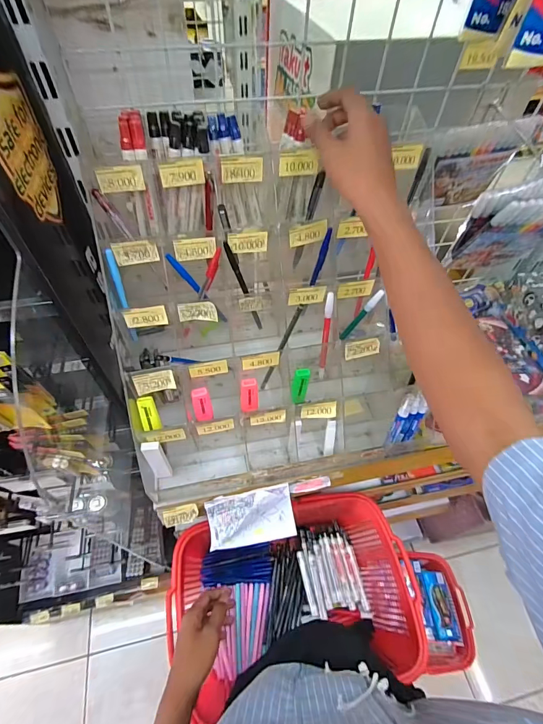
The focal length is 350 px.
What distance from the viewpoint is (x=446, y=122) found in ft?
1.70

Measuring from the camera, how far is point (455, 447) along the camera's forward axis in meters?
0.34

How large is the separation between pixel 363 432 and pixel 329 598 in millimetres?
395

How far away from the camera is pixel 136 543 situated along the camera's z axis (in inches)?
47.29

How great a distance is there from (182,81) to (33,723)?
1888 mm

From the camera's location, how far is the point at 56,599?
1130 millimetres

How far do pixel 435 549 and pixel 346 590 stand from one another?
805mm

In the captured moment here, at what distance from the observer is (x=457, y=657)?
1137 mm

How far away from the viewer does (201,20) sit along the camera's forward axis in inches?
30.96

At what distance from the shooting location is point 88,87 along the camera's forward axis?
1.343ft

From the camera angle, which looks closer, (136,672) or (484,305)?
(484,305)

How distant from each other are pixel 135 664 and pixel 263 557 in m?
0.93

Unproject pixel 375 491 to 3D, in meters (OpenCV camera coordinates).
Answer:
(0.222, 0.274, 0.769)

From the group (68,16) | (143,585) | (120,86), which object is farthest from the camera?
(143,585)

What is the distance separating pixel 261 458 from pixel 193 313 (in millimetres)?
284

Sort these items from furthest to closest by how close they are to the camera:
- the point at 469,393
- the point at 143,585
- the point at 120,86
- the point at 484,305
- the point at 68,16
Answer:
the point at 143,585 > the point at 484,305 > the point at 120,86 > the point at 68,16 > the point at 469,393

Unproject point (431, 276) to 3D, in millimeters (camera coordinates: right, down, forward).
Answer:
(147, -79, 327)

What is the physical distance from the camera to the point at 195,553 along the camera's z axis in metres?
0.75

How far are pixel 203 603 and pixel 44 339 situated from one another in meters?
0.50

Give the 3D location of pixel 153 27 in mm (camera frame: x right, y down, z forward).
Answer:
(-136, -383, 391)

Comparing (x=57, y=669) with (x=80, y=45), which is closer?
(x=80, y=45)

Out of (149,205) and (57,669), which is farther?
(57,669)

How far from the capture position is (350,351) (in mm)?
506
